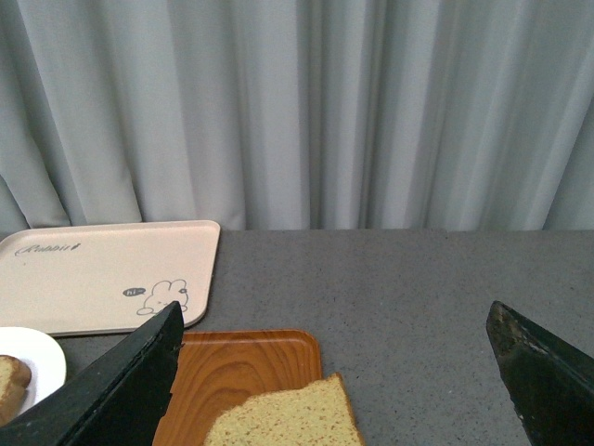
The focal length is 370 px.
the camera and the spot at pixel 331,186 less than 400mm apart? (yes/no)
no

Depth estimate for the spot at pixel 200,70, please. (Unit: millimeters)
approx. 552mm

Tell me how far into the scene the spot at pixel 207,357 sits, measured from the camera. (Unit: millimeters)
approx. 436mm

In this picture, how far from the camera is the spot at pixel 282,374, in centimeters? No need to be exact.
approx. 42cm

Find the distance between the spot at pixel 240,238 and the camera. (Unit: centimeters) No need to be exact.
approx. 67cm

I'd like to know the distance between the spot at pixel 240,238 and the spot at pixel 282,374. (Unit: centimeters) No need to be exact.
approx. 31cm

